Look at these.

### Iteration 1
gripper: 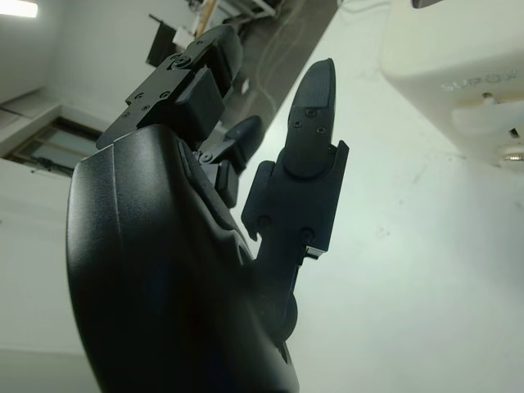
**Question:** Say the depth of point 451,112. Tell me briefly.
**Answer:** The camera sees point 451,112 at a depth of 15.1 cm.

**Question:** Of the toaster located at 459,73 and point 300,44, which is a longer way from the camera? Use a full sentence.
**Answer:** Of the pair the toaster located at 459,73 and point 300,44, the one farther out is point 300,44.

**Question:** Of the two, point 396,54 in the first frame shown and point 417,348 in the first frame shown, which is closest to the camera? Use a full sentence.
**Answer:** For point 396,54 in the first frame shown versus point 417,348 in the first frame shown, closer to the camera is point 396,54 in the first frame shown.

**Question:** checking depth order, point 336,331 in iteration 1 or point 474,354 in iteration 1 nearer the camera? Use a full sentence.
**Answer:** Weighing point 336,331 in iteration 1 against point 474,354 in iteration 1 for camera distance, the nearer is point 474,354 in iteration 1.


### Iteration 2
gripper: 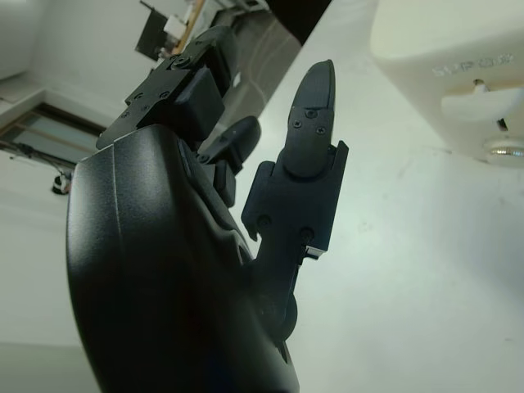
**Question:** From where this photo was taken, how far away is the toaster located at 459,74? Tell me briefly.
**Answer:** The toaster located at 459,74 sits 12.0 cm from the camera.

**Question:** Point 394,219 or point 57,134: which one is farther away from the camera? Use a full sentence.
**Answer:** From the camera's viewpoint, the farther of point 394,219 and point 57,134 is point 57,134.

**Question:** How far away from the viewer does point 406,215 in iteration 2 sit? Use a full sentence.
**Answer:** In camera coordinates, point 406,215 in iteration 2 has a depth of 24.1 cm.

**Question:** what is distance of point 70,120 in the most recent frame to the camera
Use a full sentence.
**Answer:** Along the camera's viewing axis, point 70,120 in the most recent frame is 338.5 cm out.

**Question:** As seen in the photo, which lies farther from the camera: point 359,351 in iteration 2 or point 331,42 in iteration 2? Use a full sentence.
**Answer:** Comparing point 359,351 in iteration 2 with point 331,42 in iteration 2, the object at greater depth is point 331,42 in iteration 2.

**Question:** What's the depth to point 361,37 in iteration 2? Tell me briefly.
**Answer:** Point 361,37 in iteration 2 is at a depth of 37.4 cm.

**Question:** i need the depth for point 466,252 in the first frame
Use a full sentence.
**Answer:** From the lens, point 466,252 in the first frame is about 20.6 cm away.

